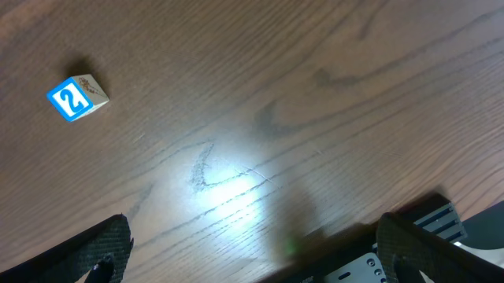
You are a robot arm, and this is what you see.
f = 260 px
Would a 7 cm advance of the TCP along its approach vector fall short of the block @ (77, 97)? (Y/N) Y.
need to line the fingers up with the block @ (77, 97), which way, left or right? Left.
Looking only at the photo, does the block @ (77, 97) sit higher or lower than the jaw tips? Higher.
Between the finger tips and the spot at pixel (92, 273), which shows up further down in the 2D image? The spot at pixel (92, 273).
